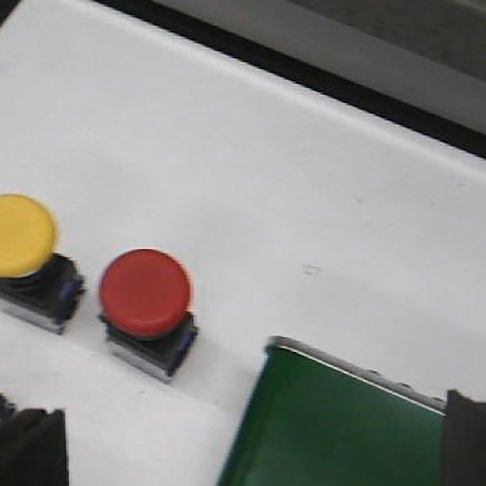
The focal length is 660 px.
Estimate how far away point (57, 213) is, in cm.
36.5
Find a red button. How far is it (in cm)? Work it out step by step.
Location: (146, 284)
Edges: (100, 293), (190, 293)
Apparent span = 190 - 100 = 90 px
Real span ~ 3.6 cm
Depth = focal length * real span / apparent span = 660 * 3.6 / 90 = 26.4 cm
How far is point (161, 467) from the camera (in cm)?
31.5
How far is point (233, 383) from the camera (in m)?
0.335
